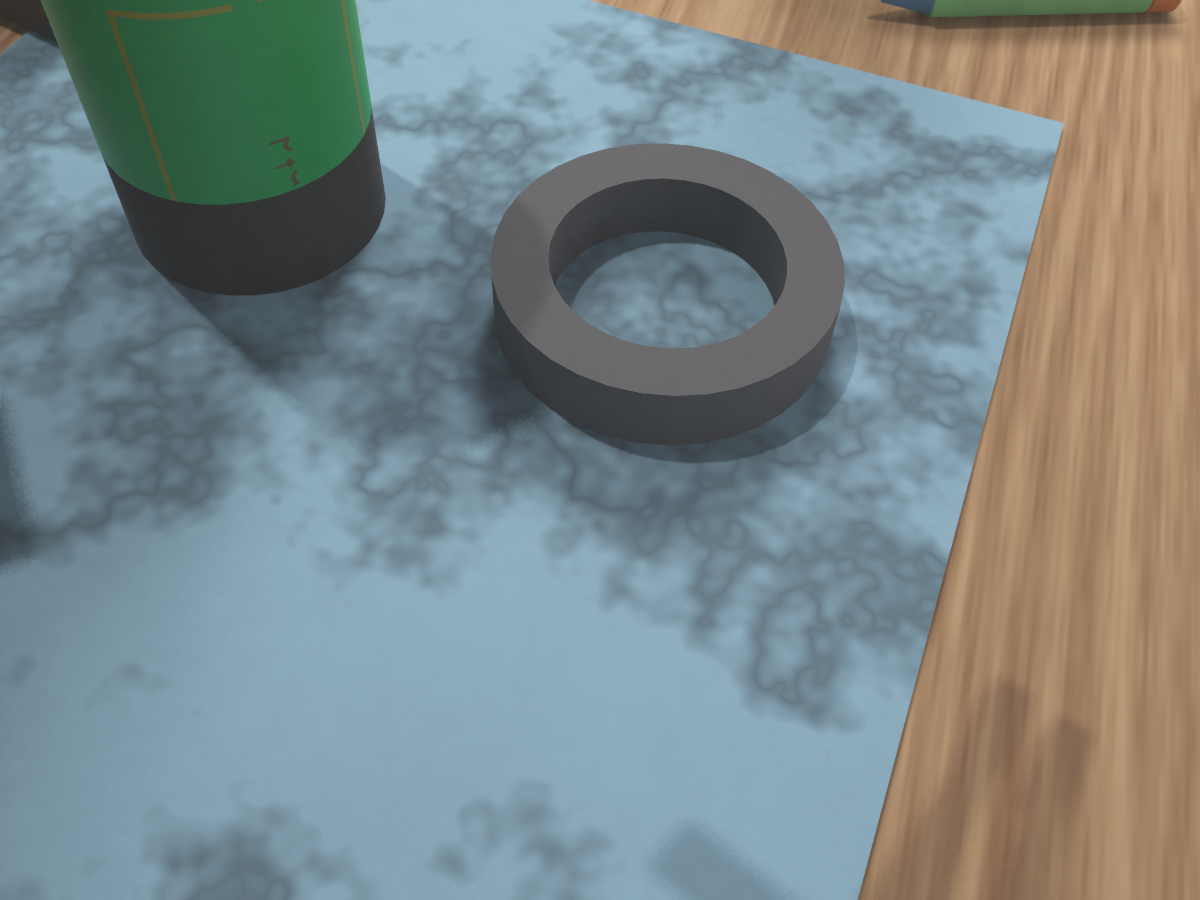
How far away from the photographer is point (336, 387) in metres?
0.372

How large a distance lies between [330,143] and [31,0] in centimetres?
18.5

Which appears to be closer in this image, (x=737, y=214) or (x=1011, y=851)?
(x=1011, y=851)

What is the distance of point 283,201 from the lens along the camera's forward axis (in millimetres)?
368

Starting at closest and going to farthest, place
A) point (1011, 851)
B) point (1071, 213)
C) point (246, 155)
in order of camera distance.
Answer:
point (1011, 851)
point (246, 155)
point (1071, 213)

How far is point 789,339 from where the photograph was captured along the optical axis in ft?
1.171

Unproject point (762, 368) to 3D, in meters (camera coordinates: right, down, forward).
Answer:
(0.048, -0.024, 0.350)

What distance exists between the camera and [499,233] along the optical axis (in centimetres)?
38.1

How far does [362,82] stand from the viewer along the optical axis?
14.73 inches

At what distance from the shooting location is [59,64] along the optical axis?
46.5cm

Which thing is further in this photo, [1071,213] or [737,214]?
[1071,213]

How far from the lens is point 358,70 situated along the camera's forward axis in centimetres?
36.9

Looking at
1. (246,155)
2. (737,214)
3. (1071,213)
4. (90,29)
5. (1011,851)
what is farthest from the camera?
(1071,213)

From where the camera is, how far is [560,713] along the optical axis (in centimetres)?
30.9

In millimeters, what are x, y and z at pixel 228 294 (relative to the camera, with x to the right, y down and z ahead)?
(-124, -52, 394)

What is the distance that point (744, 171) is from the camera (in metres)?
0.402

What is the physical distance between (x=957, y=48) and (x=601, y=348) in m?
0.245

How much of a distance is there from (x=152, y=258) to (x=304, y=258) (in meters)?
0.053

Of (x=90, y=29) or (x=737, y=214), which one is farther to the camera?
(x=737, y=214)

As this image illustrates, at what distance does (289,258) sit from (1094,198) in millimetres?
291

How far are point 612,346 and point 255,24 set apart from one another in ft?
0.435

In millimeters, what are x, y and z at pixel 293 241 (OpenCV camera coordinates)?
(-99, -67, 382)

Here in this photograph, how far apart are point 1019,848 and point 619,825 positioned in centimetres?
10.0
